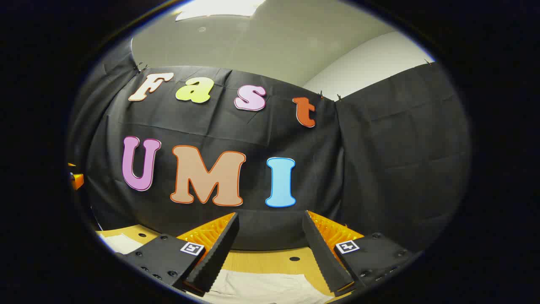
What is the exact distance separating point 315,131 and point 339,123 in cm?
36.5

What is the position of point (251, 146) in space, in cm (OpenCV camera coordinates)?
(-9.7, -4.9, 67.5)

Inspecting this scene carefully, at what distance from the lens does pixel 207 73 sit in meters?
0.72

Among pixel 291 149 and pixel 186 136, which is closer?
pixel 186 136

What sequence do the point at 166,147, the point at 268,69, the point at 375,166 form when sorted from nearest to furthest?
the point at 166,147 < the point at 375,166 < the point at 268,69

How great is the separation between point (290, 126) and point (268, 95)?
0.28m

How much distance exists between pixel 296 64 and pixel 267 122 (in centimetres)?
244.5

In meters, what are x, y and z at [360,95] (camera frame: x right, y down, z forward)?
(0.780, -0.586, 0.872)

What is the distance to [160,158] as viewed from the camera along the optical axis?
19.84 inches

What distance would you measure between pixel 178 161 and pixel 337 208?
3.329 ft

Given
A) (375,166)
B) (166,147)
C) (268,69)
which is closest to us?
(166,147)

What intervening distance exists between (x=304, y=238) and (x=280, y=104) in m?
0.95

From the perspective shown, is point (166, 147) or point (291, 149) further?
point (291, 149)

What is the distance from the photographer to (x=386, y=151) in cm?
63.8

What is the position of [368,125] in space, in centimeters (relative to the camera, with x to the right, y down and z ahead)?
(72.2, -25.1, 78.2)

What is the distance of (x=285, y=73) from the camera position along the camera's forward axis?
8.045 feet

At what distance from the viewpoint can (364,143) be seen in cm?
80.0

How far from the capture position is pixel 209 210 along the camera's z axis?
555 mm

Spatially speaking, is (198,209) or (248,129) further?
(248,129)

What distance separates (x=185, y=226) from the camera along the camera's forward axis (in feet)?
1.63

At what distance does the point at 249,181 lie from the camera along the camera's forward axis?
2.122 ft

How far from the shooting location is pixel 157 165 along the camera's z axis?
493mm

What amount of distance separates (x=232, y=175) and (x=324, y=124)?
2.525 feet
